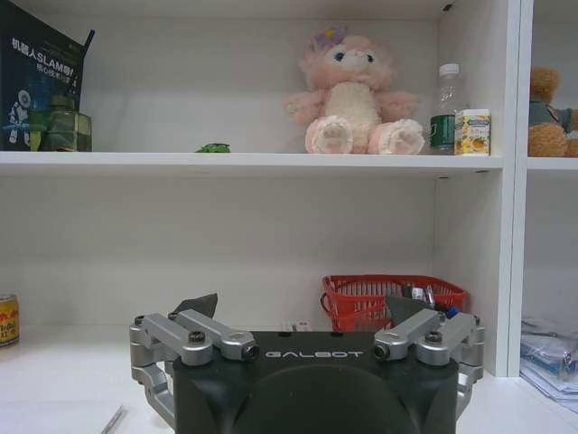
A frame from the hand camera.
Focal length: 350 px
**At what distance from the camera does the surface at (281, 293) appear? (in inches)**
Around 30.8 inches

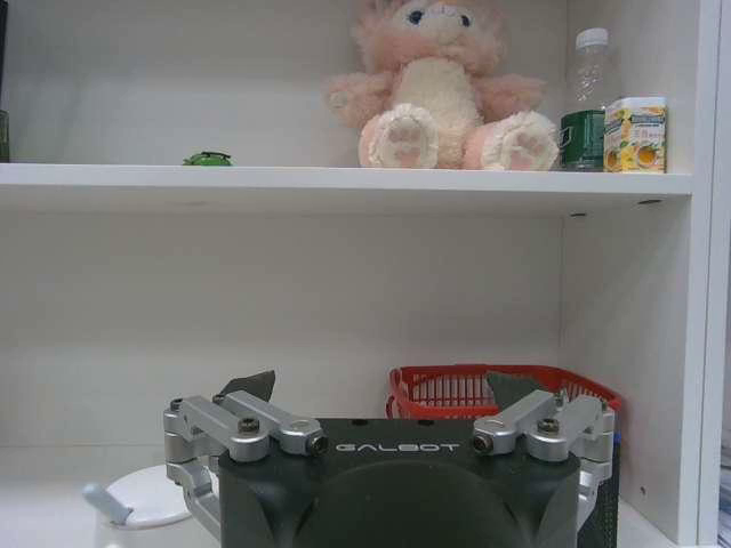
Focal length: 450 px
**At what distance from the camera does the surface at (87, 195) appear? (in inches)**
Around 17.2 inches

